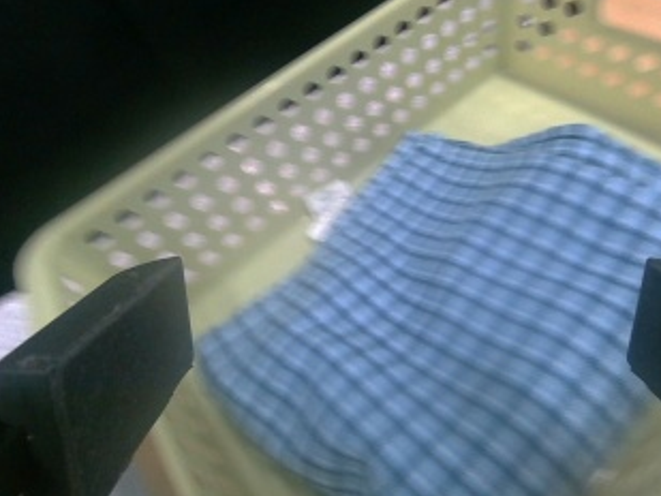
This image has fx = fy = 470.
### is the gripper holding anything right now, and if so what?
no, there's nothing held between the gripper's fingers.

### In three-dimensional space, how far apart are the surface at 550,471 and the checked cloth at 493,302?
5.8 centimeters.

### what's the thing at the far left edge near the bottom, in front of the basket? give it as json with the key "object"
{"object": "black gripper finger"}

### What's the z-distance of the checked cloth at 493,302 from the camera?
16.7 centimeters.

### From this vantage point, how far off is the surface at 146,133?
87.5 centimeters.

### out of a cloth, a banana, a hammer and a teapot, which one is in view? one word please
cloth

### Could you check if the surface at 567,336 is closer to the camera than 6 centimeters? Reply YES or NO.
NO.

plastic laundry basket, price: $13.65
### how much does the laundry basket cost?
the laundry basket costs $13.65.

